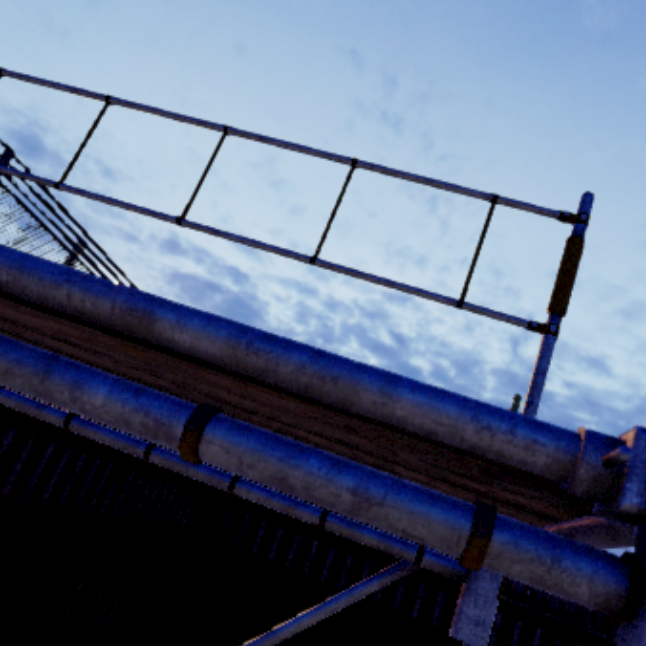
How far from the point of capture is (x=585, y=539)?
42.3 inches

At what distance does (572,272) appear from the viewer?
2.35 m

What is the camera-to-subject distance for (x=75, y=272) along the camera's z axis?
84 centimetres

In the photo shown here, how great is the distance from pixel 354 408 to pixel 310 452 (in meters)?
0.08

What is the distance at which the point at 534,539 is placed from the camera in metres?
0.65

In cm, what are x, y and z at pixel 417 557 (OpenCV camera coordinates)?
(32, 80, 204)

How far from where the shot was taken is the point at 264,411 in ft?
4.49

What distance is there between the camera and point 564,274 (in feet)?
7.72

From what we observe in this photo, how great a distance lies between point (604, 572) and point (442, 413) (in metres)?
0.24

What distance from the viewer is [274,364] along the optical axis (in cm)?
76

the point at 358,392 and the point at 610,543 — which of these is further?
the point at 610,543

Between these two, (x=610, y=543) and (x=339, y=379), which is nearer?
(x=339, y=379)

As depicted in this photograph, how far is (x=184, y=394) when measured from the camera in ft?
5.35

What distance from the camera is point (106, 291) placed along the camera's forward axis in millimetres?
819

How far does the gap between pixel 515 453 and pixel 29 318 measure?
1.04 m

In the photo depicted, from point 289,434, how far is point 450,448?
0.66 meters

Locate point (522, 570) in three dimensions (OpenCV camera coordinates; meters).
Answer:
(0.21, 0.27, 0.65)

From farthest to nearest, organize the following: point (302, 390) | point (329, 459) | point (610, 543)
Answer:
point (610, 543), point (302, 390), point (329, 459)

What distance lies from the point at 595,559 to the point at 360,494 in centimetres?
26

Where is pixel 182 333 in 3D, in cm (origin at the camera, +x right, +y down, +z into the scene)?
(-18, 2, 79)

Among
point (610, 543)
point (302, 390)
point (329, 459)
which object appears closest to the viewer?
point (329, 459)

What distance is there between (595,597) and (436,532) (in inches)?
6.9
